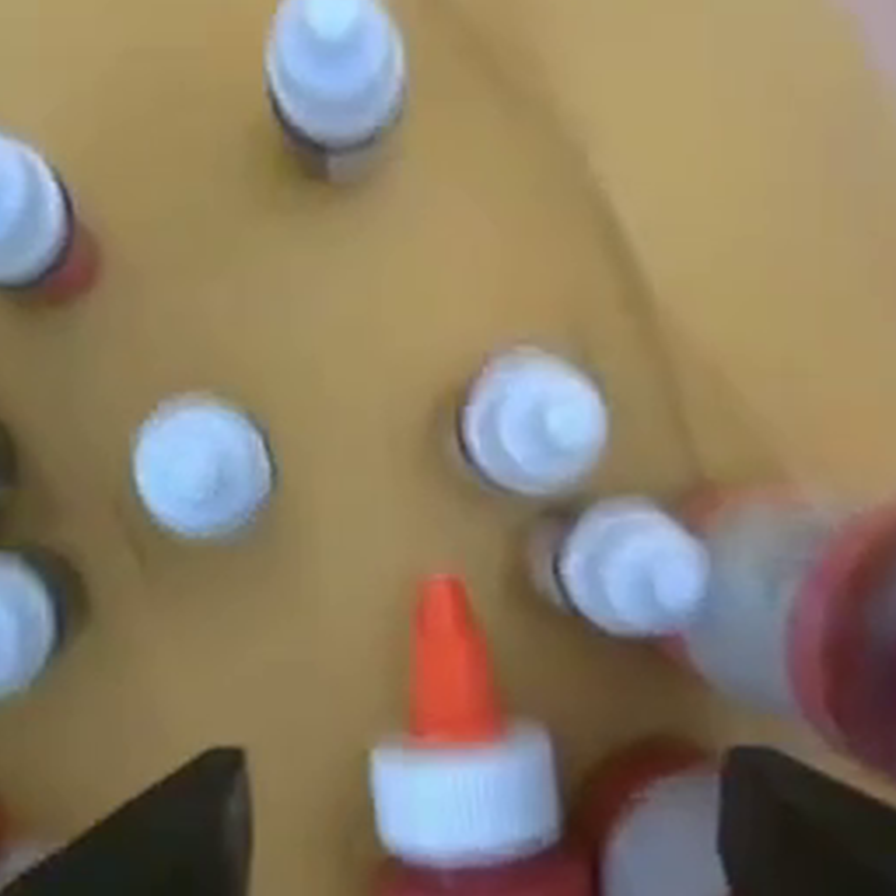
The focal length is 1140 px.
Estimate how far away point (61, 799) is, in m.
0.186
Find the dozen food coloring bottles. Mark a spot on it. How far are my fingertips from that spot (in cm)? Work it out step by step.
Where the fingertips would meet: at (488, 789), depth ≈ 10.9 cm
Dozen food coloring bottles: at (201, 460), depth ≈ 13.7 cm
Forward = object depth - fingertip depth = 13.7 - 10.9 = 2.8 cm
Right of the fingertips ≈ -3.2 cm
Down from the fingertips ≈ -3.5 cm
Straight-line distance = √(forward² + right² + down²) = √(2.8² + (-3.2)² + (-3.5)²) = 5.5 cm
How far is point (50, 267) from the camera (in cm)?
15.7
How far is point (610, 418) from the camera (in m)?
0.185
